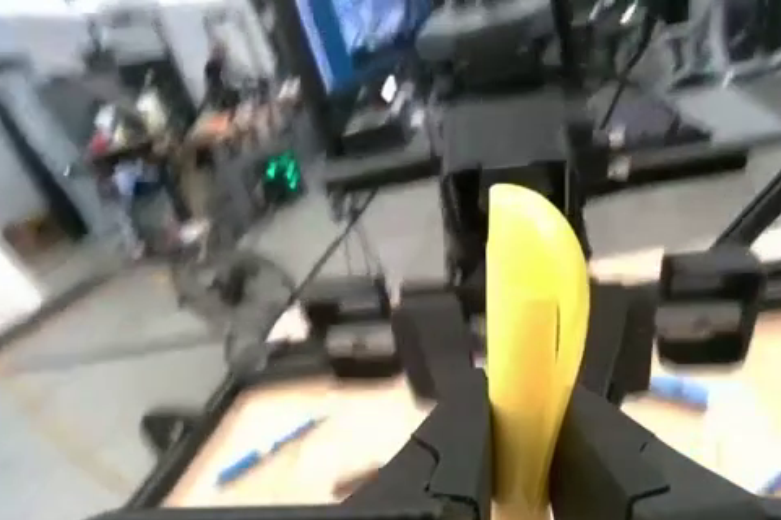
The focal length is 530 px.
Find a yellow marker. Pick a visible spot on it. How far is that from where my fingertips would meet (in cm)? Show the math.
Where the fingertips would meet: at (509, 389), depth ≈ 11.0 cm
Yellow marker: at (538, 281), depth ≈ 7.5 cm
Ahead = object depth - fingertip depth = 7.5 - 11.0 = -3.5 cm
Right of the fingertips ≈ 0.1 cm
Down from the fingertips ≈ -2.1 cm
Total distance = √(ahead² + right² + down²) = √((-3.5)² + 0.1² + (-2.1)²) = 4.1 cm
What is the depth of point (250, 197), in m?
4.740
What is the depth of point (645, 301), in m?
0.189
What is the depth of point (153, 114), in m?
4.255
